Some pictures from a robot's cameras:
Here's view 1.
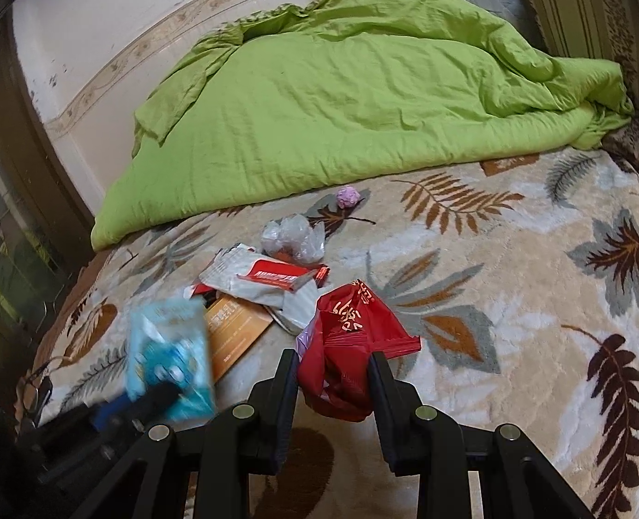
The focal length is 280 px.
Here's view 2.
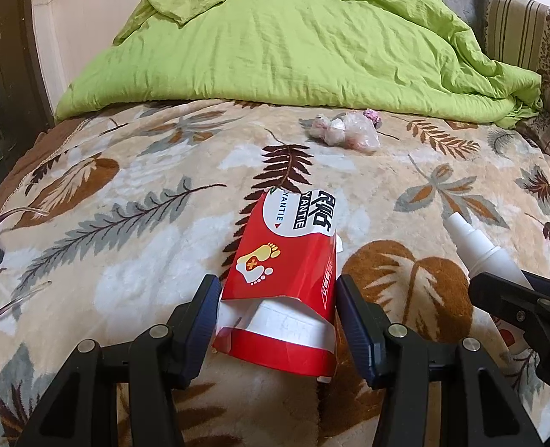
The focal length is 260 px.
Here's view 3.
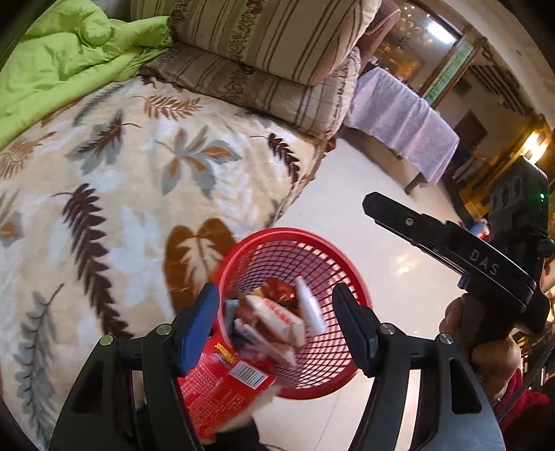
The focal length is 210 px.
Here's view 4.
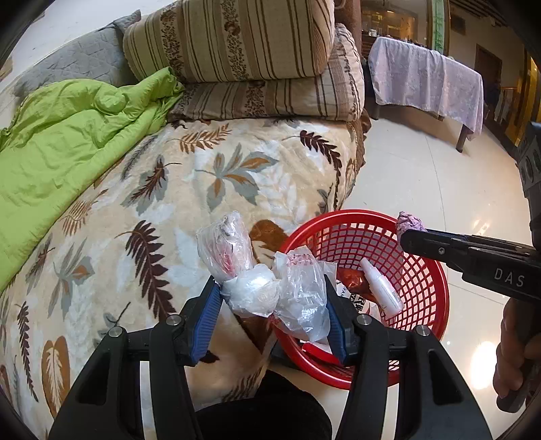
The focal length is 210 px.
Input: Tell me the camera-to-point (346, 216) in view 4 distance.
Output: Approx. 25cm
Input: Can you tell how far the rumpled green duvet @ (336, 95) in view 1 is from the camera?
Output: Approx. 44cm
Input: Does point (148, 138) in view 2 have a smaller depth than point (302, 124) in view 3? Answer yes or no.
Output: Yes
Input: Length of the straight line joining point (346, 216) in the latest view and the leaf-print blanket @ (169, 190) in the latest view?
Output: Approx. 29cm
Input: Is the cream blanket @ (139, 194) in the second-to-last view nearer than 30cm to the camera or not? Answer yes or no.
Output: Yes
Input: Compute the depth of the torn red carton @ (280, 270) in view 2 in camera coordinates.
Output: Approx. 11cm
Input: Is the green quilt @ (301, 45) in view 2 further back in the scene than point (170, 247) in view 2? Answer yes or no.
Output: Yes
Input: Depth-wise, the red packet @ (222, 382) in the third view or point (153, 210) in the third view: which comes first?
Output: The red packet @ (222, 382) in the third view
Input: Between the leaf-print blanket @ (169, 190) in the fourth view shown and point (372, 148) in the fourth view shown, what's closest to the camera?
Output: The leaf-print blanket @ (169, 190) in the fourth view shown
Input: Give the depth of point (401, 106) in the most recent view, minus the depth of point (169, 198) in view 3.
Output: 139cm
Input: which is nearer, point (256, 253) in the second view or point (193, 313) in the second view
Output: Point (193, 313) in the second view
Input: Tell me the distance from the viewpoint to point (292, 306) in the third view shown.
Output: Approx. 31cm
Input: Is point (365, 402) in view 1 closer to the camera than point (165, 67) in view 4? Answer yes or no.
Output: Yes
